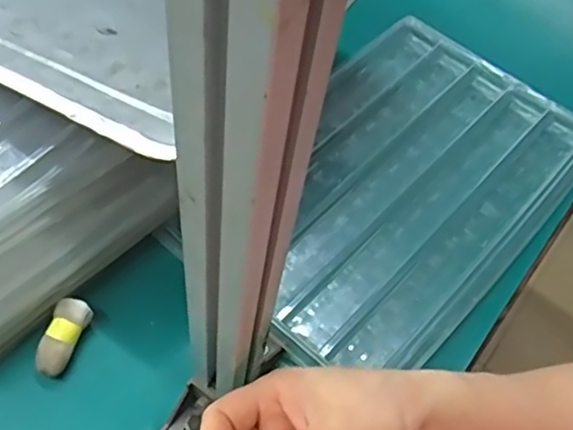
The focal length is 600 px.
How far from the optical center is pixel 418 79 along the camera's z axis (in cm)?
55.4

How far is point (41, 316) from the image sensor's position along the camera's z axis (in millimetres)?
393

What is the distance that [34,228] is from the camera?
1.192ft

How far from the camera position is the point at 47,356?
0.374 metres

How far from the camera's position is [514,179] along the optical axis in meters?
0.502

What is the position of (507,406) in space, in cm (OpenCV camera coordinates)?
(11.2, 9.8, 31.1)

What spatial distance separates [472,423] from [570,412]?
0.061m

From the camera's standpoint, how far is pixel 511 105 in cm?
54.7

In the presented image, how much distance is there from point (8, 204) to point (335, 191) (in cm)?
24.0

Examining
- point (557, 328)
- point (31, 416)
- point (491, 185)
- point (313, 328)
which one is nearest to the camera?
point (31, 416)

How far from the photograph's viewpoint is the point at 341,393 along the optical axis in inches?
11.03

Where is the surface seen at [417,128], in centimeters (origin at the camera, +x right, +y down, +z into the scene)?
(10.9, -7.3, 51.7)

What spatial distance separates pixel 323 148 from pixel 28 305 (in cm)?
26.4

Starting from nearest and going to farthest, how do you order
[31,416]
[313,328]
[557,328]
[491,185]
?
[31,416], [313,328], [491,185], [557,328]

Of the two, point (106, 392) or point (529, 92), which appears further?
point (529, 92)

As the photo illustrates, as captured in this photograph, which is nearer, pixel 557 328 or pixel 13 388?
pixel 13 388

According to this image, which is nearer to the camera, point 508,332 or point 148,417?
point 148,417

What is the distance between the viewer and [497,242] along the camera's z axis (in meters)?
0.455

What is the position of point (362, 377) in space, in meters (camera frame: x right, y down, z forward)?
(0.036, 0.078, 0.287)

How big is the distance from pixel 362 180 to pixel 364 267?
0.075 m

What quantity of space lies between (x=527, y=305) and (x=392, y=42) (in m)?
0.933

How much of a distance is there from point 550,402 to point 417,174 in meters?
0.210

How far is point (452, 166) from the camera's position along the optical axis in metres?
0.497
